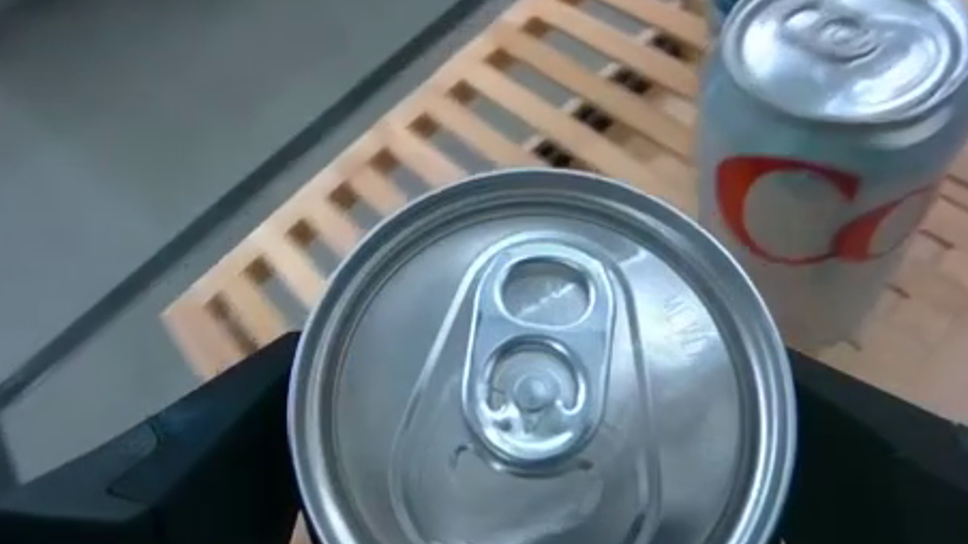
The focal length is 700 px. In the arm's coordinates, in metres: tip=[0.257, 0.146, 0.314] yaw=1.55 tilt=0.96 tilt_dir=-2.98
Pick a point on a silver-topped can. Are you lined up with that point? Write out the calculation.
Silver-topped can: pixel (540, 412)
Where the gripper would land if lowered vertically: (528, 365)
Gap right in the image ~ 0.005 m
Gap up in the image ~ -0.020 m
Image right, in the arm's axes = (cos(yaw), sin(yaw)) = (cos(1.55), sin(1.55)) = (0.021, 1.000)
Image up, in the arm's axes = (-sin(yaw), cos(yaw)) = (-1.000, 0.021)
Move = gap right * image right + gap up * image up = 0.005 * (0.021, 1.000) + (-0.020) * (-1.000, 0.021) = (0.020, 0.005) m
Target = tip + move = (0.257, 0.146) + (0.020, 0.005) = (0.277, 0.151) m
Distance to move = sqrt(0.020**2 + 0.005**2) = 0.021 m
Lined up (within 0.02 m)? 0.021 >= 0.02, so no
